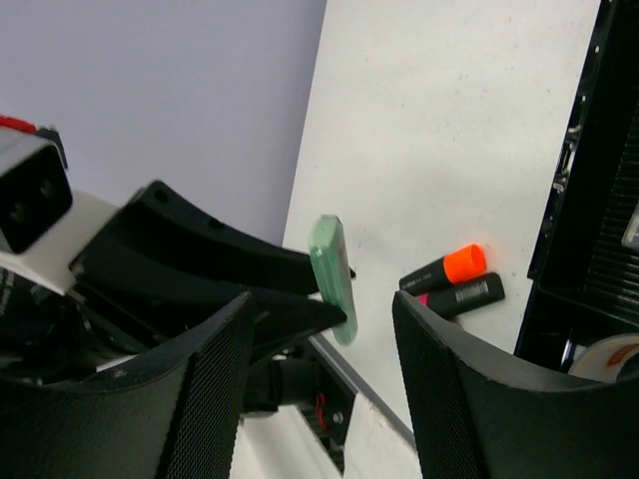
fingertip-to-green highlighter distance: 22 mm
